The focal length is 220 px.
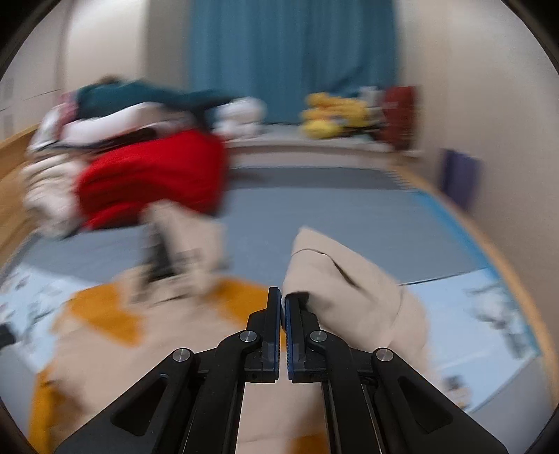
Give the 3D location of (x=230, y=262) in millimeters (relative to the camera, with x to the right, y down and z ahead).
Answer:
(-110, 58, 465)

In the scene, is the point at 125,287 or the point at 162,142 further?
the point at 162,142

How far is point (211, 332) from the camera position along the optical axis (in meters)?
0.305

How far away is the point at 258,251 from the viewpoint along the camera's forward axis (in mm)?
495

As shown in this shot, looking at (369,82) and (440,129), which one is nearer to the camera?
(440,129)

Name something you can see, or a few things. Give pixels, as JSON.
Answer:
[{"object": "lifted sleeve", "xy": [342, 283]}]

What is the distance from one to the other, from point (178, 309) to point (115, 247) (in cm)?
36.6

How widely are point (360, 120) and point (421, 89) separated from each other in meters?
0.398

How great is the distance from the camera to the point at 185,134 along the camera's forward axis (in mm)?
610

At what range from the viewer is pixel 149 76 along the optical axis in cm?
73.6

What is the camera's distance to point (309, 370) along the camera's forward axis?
0.220ft

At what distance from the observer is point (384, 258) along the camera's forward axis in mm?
460

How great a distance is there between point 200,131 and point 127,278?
1.865 ft

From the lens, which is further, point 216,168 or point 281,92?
point 281,92

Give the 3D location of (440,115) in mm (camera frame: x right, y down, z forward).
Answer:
(795, -603, 726)

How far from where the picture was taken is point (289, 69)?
1.227m

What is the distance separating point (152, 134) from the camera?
1.768ft

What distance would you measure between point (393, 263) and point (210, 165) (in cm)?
55.6
